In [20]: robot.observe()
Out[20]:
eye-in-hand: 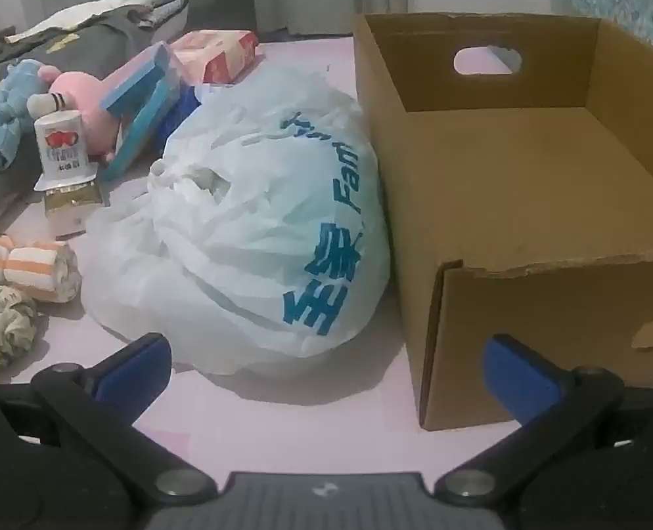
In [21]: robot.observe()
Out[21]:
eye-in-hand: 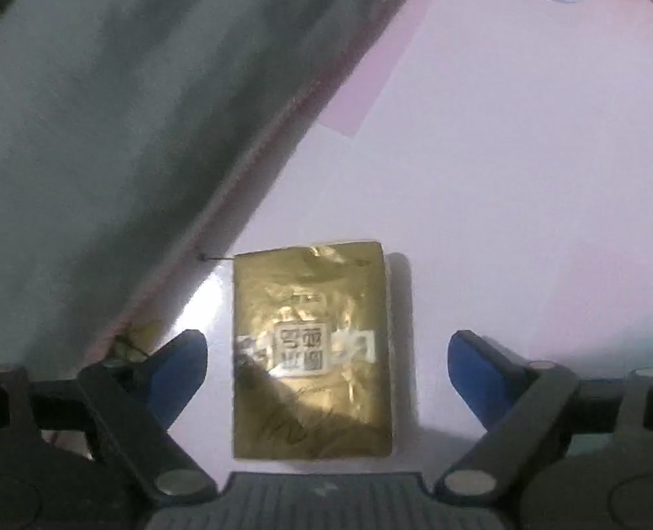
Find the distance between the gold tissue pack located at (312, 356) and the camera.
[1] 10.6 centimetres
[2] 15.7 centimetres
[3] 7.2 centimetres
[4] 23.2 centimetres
[2]
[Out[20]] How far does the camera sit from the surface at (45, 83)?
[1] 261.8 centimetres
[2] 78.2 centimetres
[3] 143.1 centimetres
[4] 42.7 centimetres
[4]
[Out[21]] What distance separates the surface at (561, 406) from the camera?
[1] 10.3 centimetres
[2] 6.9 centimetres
[2]
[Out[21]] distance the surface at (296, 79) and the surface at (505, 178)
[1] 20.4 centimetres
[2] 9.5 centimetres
[2]
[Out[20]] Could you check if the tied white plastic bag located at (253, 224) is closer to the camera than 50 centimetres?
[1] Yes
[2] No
[1]
